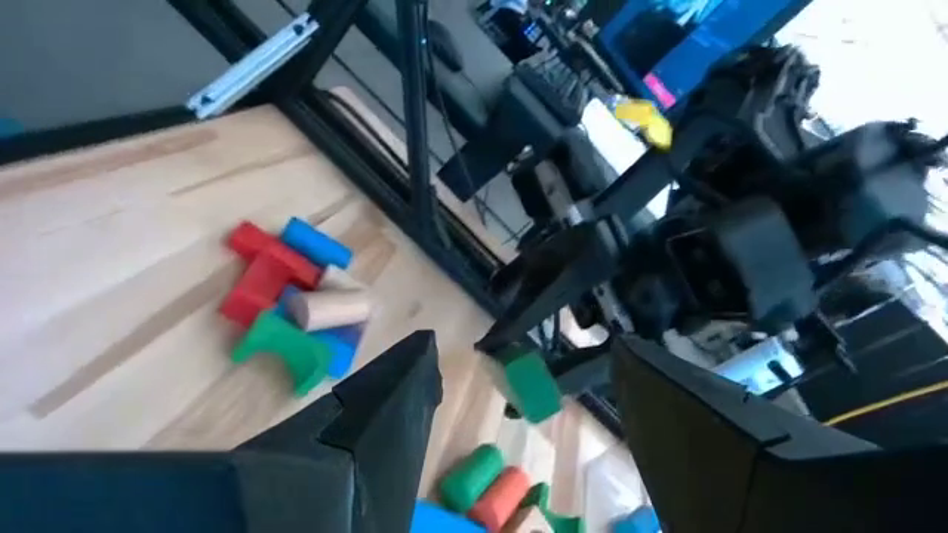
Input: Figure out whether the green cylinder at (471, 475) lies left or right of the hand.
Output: left
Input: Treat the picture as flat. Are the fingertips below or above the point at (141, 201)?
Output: below
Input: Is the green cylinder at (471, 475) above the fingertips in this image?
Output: no
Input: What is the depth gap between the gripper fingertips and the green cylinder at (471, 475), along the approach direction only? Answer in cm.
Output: ~20.8 centimeters
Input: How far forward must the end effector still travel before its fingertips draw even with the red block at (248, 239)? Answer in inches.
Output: ~10.8 inches
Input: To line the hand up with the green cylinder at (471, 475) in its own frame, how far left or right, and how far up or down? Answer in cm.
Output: left 2.2 centimeters, down 24.0 centimeters
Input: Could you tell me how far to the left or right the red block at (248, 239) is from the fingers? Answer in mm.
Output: left 204 millimeters
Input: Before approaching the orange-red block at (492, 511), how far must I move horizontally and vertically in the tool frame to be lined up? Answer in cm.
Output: left 0.5 centimeters, down 26.2 centimeters
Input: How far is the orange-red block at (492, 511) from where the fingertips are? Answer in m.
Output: ~0.325 meters
